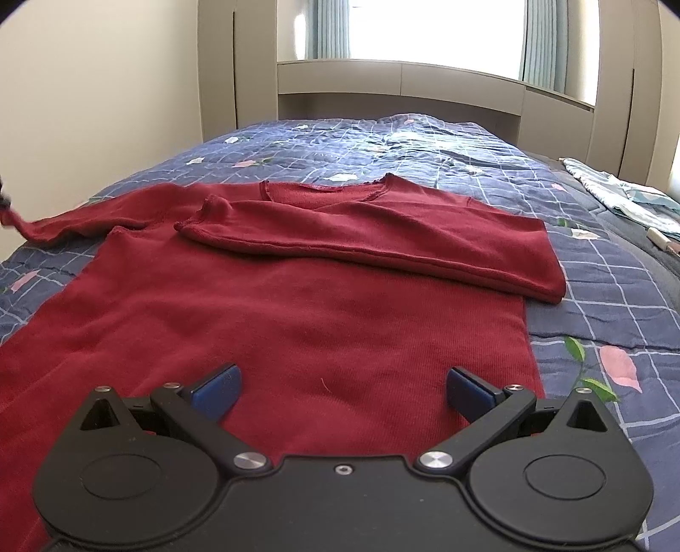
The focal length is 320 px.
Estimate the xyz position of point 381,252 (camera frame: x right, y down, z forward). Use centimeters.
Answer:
(2.7, -2.9, 23.0)

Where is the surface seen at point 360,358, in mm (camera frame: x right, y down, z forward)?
(8, 34, 161)

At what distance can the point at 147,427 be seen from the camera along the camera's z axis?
7.6 centimetres

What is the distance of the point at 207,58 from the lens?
1.424 m

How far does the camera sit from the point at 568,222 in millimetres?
350

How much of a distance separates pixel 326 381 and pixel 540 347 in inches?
5.38

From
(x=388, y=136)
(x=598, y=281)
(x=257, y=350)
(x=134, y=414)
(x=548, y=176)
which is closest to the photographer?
(x=134, y=414)

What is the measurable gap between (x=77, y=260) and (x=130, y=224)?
0.269 feet

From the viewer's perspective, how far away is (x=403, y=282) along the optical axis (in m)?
0.217

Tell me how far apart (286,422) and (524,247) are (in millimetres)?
230

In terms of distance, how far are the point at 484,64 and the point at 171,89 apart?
1.961 metres

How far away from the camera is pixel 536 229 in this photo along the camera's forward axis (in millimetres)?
293

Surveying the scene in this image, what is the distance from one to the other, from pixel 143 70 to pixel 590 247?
189.0cm

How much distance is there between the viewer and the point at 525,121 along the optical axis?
4.404 ft

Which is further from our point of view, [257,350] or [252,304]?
[252,304]

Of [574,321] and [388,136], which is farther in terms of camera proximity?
[388,136]

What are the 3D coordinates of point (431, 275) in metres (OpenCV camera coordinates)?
(0.063, -0.012, 0.223)

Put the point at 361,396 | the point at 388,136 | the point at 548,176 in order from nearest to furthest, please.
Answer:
the point at 361,396 < the point at 548,176 < the point at 388,136

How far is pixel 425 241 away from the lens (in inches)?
9.79

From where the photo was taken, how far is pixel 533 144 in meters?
1.401

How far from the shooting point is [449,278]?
0.220m

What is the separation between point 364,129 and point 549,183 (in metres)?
0.656

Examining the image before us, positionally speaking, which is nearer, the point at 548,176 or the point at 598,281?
the point at 598,281
